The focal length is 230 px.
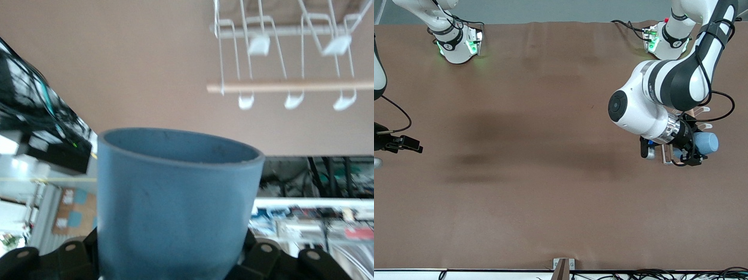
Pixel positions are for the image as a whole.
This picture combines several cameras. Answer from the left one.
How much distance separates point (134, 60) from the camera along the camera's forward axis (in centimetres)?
48.1

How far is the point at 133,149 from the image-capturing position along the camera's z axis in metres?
0.126

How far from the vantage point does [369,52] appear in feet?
1.436

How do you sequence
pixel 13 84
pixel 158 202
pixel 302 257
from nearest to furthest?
1. pixel 158 202
2. pixel 302 257
3. pixel 13 84

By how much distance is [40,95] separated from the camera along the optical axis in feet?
2.010

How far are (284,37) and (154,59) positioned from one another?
9.92 inches

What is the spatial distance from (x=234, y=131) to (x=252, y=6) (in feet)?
1.451

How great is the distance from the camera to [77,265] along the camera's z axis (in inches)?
3.54

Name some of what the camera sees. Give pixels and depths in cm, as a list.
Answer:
- cup (175,204): 8.0 cm

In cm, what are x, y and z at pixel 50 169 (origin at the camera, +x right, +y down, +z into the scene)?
(-50.0, 11.0, 84.6)

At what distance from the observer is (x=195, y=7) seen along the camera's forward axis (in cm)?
36.8

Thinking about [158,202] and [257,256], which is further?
[257,256]

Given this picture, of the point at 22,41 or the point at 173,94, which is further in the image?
the point at 173,94

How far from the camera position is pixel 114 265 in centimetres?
9.3

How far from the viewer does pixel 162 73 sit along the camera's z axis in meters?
0.513

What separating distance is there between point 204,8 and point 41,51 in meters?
0.339

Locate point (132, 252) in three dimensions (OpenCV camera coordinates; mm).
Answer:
(-21, 43, 87)

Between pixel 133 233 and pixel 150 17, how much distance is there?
1.273 ft
